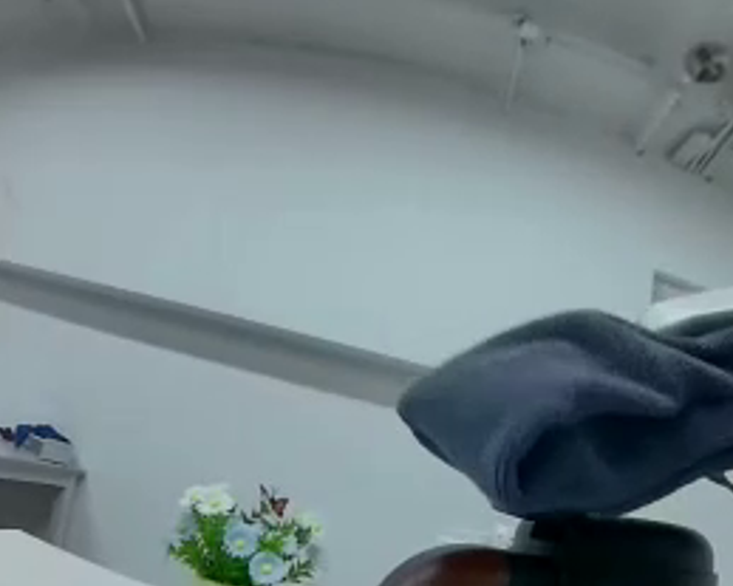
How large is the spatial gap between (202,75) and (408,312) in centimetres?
185.5

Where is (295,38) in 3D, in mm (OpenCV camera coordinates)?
(-462, -1460, 2496)

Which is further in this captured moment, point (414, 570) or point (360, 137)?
point (360, 137)

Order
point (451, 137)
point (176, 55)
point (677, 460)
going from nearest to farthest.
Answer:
point (677, 460) < point (451, 137) < point (176, 55)

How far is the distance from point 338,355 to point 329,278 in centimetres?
31.5

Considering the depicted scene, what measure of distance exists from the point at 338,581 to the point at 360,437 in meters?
0.552

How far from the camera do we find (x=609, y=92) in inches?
79.97

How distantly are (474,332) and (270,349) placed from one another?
2.718ft

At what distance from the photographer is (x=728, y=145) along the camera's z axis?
6.228 feet

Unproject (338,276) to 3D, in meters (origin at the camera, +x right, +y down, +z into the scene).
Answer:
(-0.116, -0.070, 1.833)

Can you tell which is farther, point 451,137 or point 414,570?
point 451,137

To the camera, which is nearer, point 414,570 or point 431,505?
point 414,570

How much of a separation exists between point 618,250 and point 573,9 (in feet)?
3.995

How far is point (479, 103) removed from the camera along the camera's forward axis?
227.2 cm

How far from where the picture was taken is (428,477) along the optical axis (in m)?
1.526

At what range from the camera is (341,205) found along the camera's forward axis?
6.521ft

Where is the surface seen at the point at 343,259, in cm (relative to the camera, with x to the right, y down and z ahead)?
(-9.5, -14.1, 186.6)

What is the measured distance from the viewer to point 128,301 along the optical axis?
192.3 centimetres

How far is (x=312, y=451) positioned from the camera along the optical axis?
5.270 feet

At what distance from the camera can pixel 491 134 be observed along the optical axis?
7.109 ft

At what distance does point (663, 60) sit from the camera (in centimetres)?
179.1

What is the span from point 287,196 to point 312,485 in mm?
1237

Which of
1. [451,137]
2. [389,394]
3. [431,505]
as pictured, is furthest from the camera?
[451,137]
